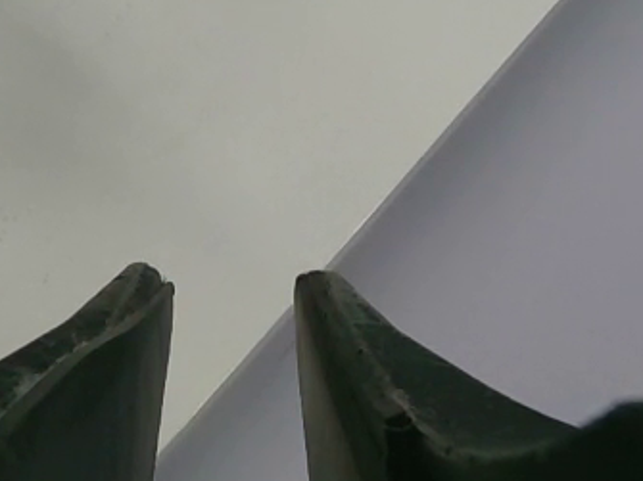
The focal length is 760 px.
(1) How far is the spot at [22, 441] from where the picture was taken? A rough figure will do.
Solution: 0.06 m
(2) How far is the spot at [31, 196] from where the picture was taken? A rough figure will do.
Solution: 0.31 m
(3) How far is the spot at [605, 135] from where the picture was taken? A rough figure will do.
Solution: 0.45 m
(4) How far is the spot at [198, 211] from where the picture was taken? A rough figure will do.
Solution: 0.37 m
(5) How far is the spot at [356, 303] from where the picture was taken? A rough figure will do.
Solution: 0.12 m
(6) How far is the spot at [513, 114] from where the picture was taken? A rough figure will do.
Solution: 0.48 m
